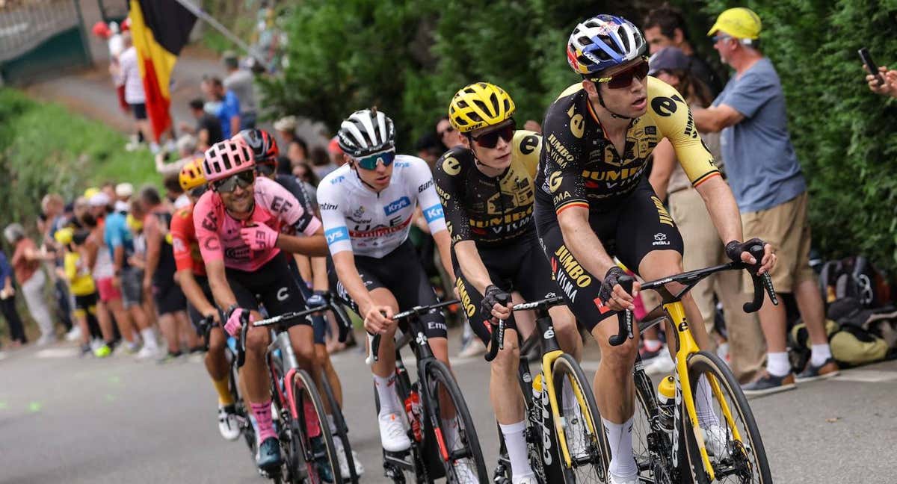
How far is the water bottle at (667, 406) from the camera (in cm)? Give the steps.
Endpoints: (667, 375), (667, 430)
Physical size ≈ 22.7 cm
Size in pixels = 430 − 375 = 55 px
Focal length ≈ 2440 px
Distance from the camera = focal length × physical size ÷ size in pixels = 2440 × 22.7 ÷ 55 = 1007.1 cm
